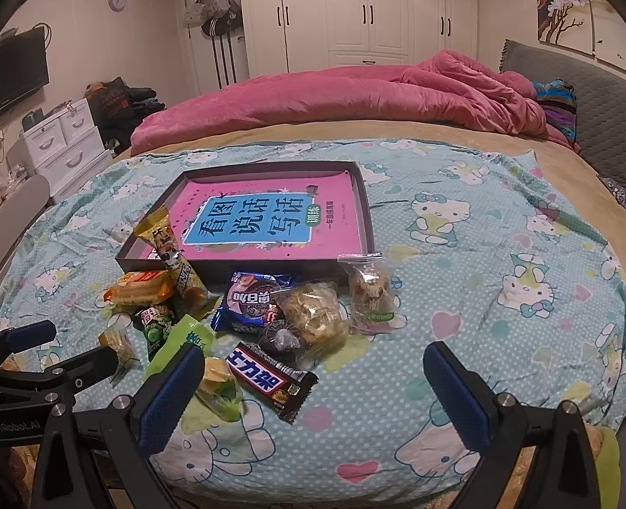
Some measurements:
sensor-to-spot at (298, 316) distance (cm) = 20.8
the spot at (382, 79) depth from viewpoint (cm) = 112.8
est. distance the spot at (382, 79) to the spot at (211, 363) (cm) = 145.0
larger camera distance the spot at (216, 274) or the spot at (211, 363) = spot at (216, 274)
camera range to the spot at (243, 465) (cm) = 15.1
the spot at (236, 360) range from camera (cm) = 19.6
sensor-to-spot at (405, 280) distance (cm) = 25.9
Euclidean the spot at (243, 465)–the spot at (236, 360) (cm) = 8.9
